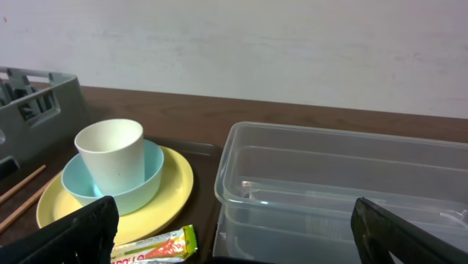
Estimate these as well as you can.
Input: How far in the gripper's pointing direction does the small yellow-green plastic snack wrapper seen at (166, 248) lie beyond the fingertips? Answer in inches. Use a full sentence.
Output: In the pointing direction, the distance still to close between the jaws and the small yellow-green plastic snack wrapper seen at (166, 248) is 3.8 in.
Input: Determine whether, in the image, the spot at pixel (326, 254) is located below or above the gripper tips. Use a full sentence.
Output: In the image, the spot at pixel (326, 254) is below the gripper tips.
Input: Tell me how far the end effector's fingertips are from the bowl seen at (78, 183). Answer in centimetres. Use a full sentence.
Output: The distance separating the bowl seen at (78, 183) from the fingertips is 26.9 cm.
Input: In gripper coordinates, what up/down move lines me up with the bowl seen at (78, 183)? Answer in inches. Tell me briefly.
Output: Shift 4.2 in down.
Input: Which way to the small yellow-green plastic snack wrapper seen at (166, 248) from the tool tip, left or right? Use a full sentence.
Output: In this image, the small yellow-green plastic snack wrapper seen at (166, 248) sits on the gripper's left.
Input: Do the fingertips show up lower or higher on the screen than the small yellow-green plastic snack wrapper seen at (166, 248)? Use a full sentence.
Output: In the image, the fingertips appear higher than the small yellow-green plastic snack wrapper seen at (166, 248).
